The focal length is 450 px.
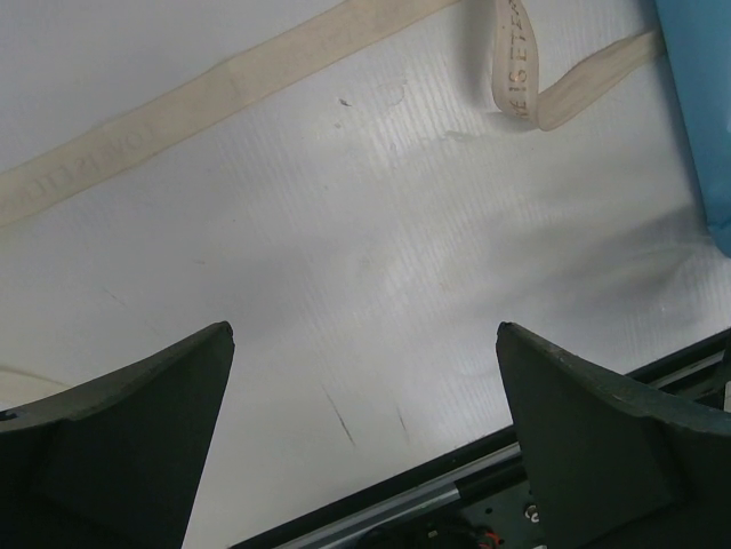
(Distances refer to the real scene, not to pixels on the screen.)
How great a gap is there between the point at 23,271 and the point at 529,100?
0.308m

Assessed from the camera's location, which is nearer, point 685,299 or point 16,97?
point 16,97

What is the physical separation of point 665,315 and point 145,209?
388mm

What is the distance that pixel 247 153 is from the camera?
26.3cm

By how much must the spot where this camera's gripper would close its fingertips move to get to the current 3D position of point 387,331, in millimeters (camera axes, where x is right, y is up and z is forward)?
(15, -17, 165)

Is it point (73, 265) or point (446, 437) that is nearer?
point (73, 265)

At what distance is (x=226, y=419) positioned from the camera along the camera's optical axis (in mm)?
317

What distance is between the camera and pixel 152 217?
266 mm

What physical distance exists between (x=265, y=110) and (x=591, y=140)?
0.694ft

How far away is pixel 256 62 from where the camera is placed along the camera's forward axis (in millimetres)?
248

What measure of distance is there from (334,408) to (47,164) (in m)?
0.238

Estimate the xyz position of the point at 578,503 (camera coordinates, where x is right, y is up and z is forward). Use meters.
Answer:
(0.043, -0.046, 0.091)

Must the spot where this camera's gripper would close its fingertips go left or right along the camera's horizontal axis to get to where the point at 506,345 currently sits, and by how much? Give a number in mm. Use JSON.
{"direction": "right", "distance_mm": 45}

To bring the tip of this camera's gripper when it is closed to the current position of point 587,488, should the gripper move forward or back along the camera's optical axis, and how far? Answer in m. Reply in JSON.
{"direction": "back", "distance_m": 0.062}

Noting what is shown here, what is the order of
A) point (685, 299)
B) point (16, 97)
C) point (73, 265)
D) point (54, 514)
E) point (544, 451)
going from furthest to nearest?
point (685, 299) → point (73, 265) → point (16, 97) → point (544, 451) → point (54, 514)

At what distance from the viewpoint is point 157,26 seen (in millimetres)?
235

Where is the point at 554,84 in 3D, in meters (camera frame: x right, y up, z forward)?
(0.117, 0.126, 0.278)

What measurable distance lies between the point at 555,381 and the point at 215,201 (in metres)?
0.227

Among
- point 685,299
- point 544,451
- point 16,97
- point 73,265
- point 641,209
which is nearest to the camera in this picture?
point 544,451

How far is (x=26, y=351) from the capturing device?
0.914ft

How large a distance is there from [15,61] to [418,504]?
1.297 ft

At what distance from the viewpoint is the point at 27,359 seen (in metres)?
0.280

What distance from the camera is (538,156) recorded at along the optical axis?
0.291m

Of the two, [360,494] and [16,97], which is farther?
[360,494]

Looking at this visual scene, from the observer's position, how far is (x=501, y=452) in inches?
14.45

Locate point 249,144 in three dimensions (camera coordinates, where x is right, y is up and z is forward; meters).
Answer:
(-0.071, 0.082, 0.262)

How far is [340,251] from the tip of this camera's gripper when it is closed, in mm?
147
